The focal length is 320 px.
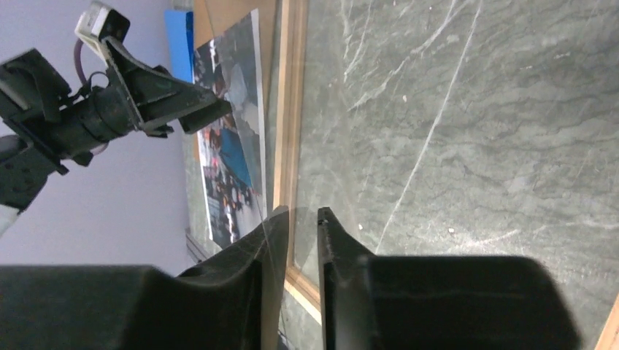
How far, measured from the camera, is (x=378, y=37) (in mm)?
267

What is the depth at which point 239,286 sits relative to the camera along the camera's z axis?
57mm

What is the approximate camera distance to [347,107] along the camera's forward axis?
1.010 ft

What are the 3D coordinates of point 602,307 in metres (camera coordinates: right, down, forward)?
(0.155, 0.072, 0.170)

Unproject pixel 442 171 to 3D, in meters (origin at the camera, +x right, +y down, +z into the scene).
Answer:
(0.095, -0.001, 0.235)

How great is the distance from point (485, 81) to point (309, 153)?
0.672 ft

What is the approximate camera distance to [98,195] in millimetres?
721

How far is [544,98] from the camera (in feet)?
0.586

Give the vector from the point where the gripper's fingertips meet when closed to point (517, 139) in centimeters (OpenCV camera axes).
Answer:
(12.9, -3.9, 4.3)

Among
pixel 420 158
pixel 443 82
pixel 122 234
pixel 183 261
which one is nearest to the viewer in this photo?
pixel 443 82

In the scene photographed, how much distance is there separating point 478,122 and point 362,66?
0.118 meters

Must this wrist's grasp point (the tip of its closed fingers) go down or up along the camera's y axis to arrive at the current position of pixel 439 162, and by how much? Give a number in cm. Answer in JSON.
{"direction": "up", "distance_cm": 2.7}

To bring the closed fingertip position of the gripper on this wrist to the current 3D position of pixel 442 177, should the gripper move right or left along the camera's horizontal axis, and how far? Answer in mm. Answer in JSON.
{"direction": "right", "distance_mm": 101}

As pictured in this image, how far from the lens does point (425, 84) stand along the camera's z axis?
0.237m

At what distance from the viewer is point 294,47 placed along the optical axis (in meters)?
0.354

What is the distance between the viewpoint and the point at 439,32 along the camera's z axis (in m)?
0.223

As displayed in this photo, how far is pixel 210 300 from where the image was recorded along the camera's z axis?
0.149 feet

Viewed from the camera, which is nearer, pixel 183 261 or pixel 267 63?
pixel 267 63

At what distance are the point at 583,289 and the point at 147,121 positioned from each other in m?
0.385

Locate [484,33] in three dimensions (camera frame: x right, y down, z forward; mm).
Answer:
(107, -89, 199)

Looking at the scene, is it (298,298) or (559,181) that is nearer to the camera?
(559,181)

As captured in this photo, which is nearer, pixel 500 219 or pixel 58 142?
pixel 500 219

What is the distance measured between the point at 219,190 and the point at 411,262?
612 millimetres

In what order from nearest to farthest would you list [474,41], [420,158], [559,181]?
[559,181]
[474,41]
[420,158]

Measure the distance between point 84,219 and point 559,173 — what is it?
0.858 metres

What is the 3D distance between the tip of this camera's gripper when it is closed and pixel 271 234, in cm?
4.6

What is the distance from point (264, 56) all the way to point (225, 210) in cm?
31.3
